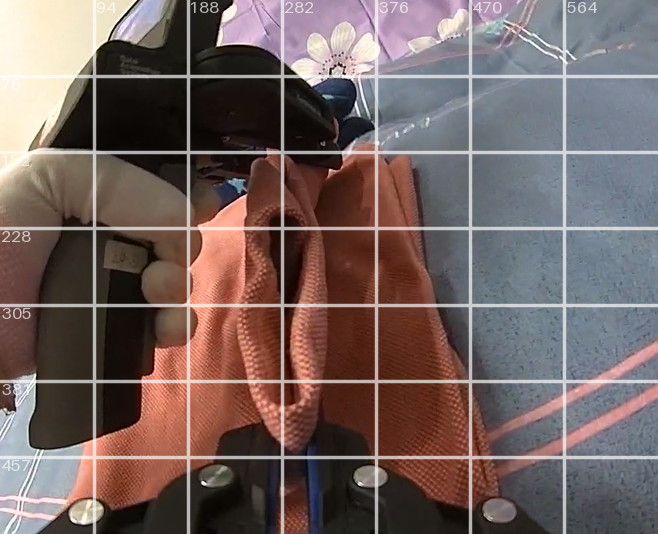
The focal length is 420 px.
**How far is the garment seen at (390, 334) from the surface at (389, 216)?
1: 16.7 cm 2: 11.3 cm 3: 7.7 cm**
3

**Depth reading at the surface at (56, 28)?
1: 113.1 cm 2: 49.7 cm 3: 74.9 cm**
1

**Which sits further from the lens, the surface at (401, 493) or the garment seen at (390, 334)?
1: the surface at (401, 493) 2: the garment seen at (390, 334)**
2

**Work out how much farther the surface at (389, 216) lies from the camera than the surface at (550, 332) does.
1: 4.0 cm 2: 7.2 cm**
2

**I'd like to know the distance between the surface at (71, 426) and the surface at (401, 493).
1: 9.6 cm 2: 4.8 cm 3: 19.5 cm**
1

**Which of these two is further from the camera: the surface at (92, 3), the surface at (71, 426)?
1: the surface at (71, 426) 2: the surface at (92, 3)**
2

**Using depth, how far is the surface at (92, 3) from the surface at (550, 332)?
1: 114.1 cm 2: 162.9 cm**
2

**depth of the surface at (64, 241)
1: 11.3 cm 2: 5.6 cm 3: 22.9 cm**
1

